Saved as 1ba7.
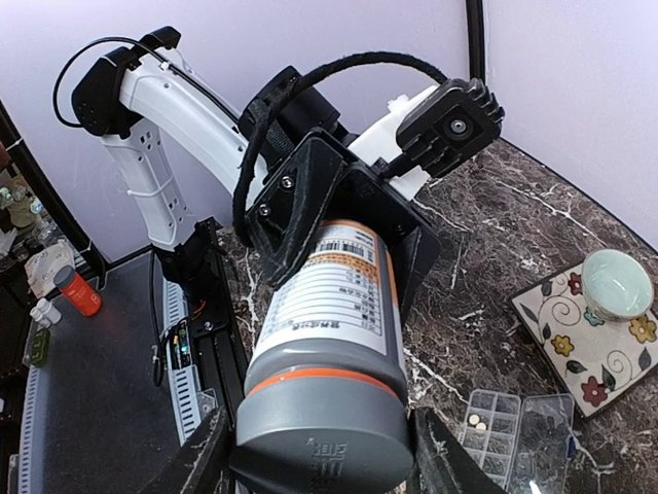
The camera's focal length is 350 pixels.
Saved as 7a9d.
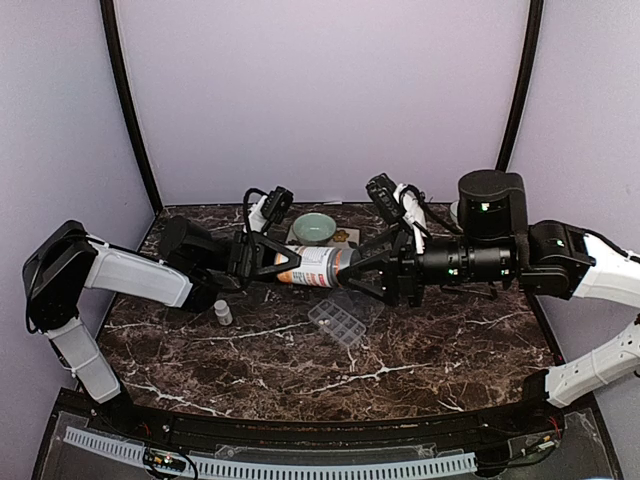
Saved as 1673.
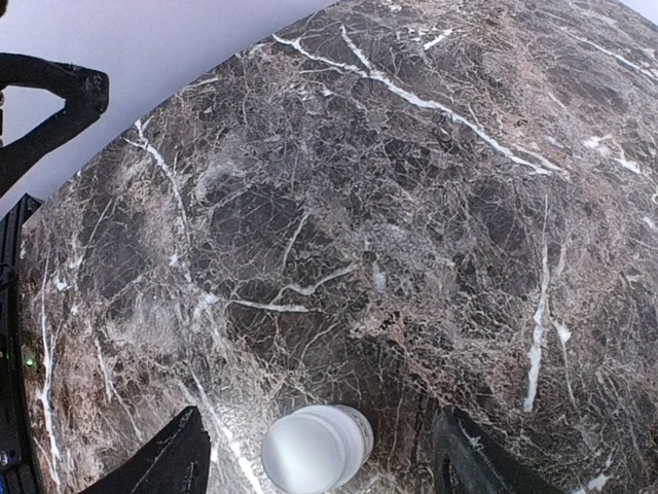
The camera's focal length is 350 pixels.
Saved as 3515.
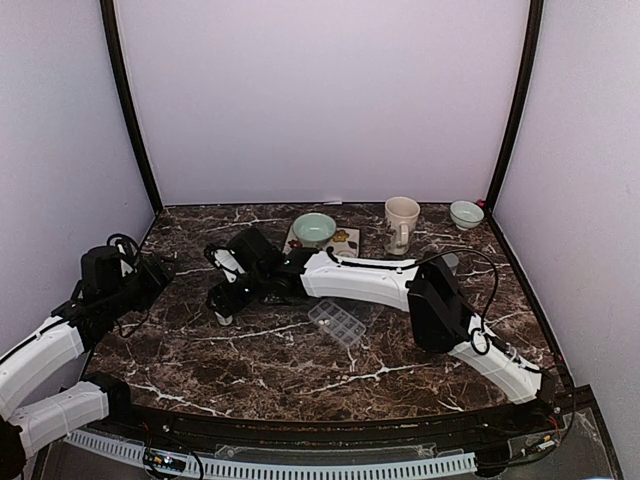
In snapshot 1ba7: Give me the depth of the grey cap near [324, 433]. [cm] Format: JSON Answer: {"result_cm": 7.2}
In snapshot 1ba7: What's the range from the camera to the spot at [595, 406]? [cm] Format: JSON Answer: {"result_cm": 30.7}
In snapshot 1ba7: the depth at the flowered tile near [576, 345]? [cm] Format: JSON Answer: {"result_cm": 37.6}
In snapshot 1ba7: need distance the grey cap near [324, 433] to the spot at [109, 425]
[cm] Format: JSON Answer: {"result_cm": 55.1}
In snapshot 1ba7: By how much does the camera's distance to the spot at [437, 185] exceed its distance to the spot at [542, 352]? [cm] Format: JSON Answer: {"result_cm": 30.1}
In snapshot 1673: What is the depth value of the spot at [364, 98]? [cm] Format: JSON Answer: {"result_cm": 23.3}
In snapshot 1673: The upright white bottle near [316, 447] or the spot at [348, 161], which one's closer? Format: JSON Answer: {"result": "upright white bottle near [316, 447]"}
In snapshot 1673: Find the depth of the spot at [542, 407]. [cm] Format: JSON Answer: {"result_cm": 12.9}
